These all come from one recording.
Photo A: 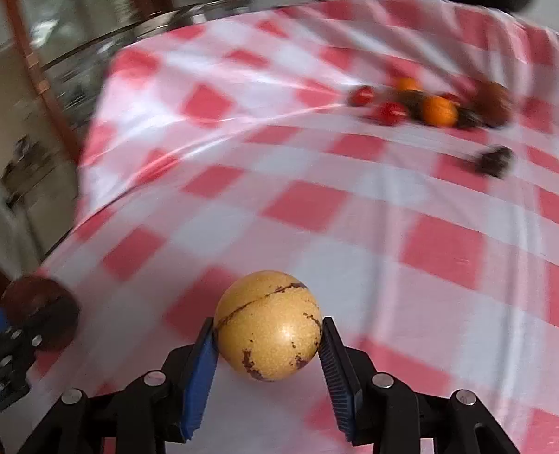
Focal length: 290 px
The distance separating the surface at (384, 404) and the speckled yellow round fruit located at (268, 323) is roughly 47 millimeters.
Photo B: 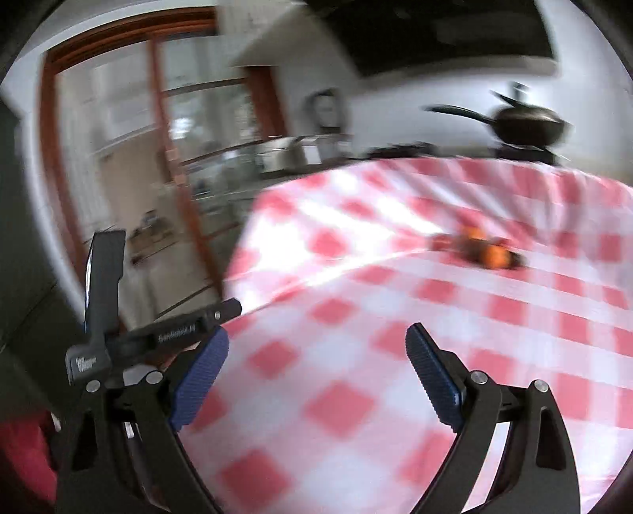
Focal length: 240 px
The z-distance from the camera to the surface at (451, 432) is 160 millimeters.
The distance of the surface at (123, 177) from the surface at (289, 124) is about 1913 millimeters.
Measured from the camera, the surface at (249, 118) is 1437 millimeters away.
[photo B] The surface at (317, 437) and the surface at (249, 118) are 1777 millimeters apart.
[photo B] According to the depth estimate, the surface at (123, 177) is 1845 millimeters from the camera.
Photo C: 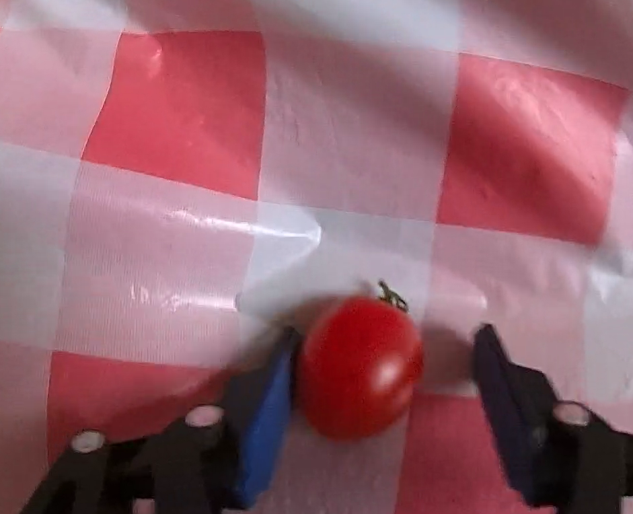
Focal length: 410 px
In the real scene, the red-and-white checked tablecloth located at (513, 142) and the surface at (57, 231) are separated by 146 millimeters, point to point.
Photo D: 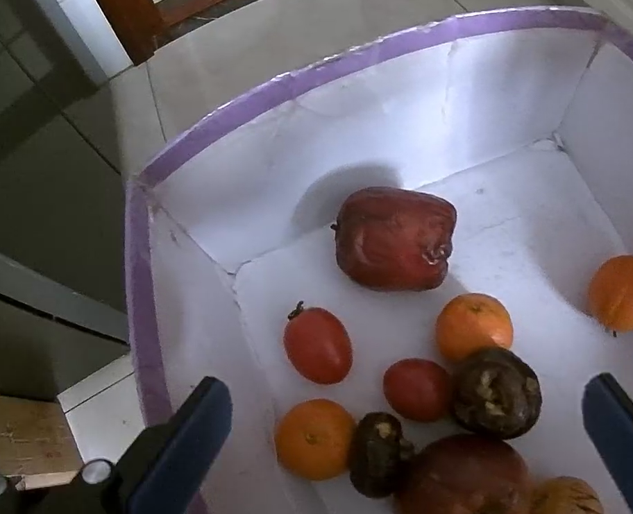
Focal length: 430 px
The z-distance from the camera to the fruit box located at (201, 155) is 168 millimeters.
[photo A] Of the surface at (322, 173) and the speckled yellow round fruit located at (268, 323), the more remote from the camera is the surface at (322, 173).
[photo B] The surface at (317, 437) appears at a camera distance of 195 millimeters.
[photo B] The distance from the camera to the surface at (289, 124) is 1464 millimeters.
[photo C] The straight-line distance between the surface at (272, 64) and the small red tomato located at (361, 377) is 99 millimeters.
